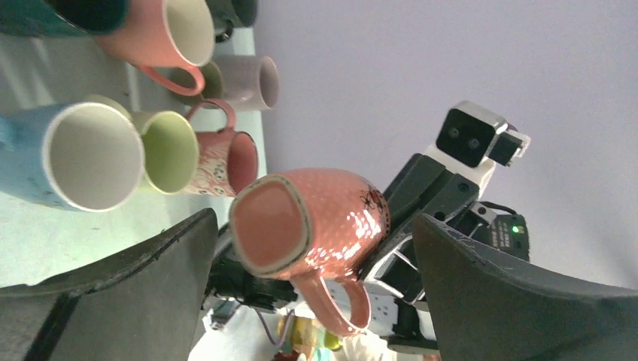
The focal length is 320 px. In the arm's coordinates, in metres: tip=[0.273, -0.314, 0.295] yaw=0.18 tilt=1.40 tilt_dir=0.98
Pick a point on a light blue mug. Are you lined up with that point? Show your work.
Light blue mug: pixel (71, 148)
Where the gripper would land if lowered straight down: (317, 220)
Gap right in the image ~ 0.071 m, after correcting for the viewing angle (in raw pixels, the point is left of the landing spot)
Gap up in the image ~ 0.035 m
Image right, in the arm's axes = (cos(yaw), sin(yaw)) = (cos(0.18), sin(0.18)) = (0.984, 0.179)
Image up, in the arm's axes = (-sin(yaw), cos(yaw)) = (-0.179, 0.984)
Move = gap right * image right + gap up * image up = 0.071 * (0.984, 0.179) + 0.035 * (-0.179, 0.984) = (0.064, 0.047) m
Target = tip + move = (0.273, -0.314) + (0.064, 0.047) = (0.337, -0.267) m
Distance to move = sqrt(0.064**2 + 0.047**2) = 0.079 m
Lined up (within 0.02 m)? 0.079 >= 0.02, so no
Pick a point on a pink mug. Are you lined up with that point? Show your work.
Pink mug: pixel (308, 216)
Where the gripper would land if lowered straight down: (317, 220)
Gap right in the image ~ -0.012 m
Gap up in the image ~ 0.004 m
Image right, in the arm's axes = (cos(yaw), sin(yaw)) = (cos(0.18), sin(0.18)) = (0.984, 0.179)
Image up, in the arm's axes = (-sin(yaw), cos(yaw)) = (-0.179, 0.984)
Move = gap right * image right + gap up * image up = -0.012 * (0.984, 0.179) + 0.004 * (-0.179, 0.984) = (-0.013, 0.002) m
Target = tip + move = (0.273, -0.314) + (-0.013, 0.002) = (0.260, -0.312) m
Distance to move = sqrt((-0.013)**2 + 0.002**2) = 0.013 m
Lined up (within 0.02 m)? 0.013 < 0.02, so yes
